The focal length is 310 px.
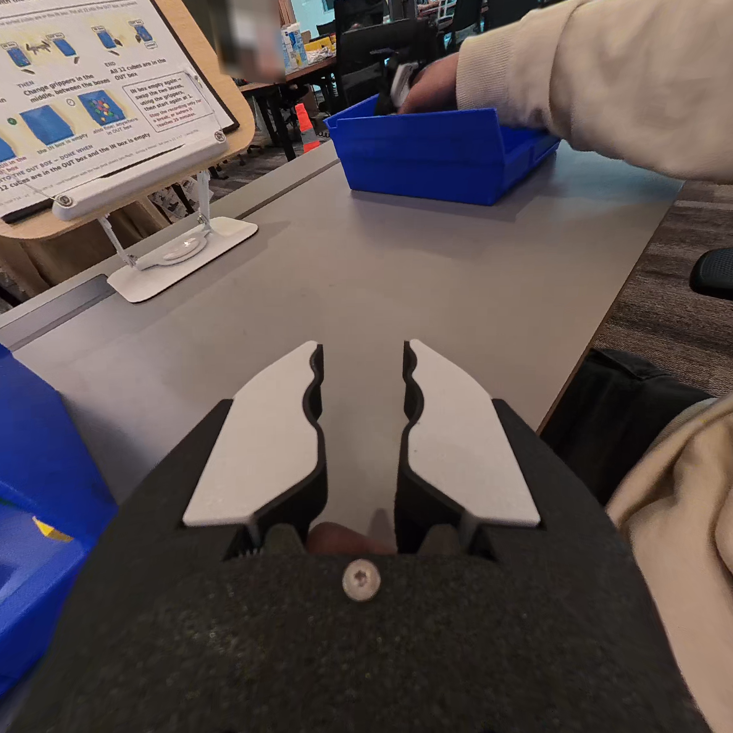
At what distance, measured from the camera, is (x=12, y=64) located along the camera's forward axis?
1.009 feet

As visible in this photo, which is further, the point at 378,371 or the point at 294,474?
the point at 378,371

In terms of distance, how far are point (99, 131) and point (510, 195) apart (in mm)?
485

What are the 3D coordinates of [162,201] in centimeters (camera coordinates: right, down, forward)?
(-137.6, -111.1, 207.3)

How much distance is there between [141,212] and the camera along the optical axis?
4.894ft

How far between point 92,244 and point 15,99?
149.0 cm

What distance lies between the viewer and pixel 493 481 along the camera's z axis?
0.069 metres

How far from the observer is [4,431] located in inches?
6.30

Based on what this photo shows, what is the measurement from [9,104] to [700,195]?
237.2cm

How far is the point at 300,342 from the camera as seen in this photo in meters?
0.296

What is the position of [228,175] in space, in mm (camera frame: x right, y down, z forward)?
(-1724, -2387, 3842)

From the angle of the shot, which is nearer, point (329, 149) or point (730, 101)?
point (730, 101)

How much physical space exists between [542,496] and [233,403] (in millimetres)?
83

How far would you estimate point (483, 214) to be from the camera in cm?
38.0

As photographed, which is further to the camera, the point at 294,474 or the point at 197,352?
the point at 197,352

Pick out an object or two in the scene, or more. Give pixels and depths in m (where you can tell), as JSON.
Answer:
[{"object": "cream sleeve", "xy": [614, 79], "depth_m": 0.282}, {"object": "yellow cube", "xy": [51, 529]}, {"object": "grey table", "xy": [396, 285], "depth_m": 0.321}, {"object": "instruction sheet", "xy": [103, 99], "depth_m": 0.343}]

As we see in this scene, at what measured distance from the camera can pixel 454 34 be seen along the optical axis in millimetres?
2701

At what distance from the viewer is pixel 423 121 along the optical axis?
36.3cm
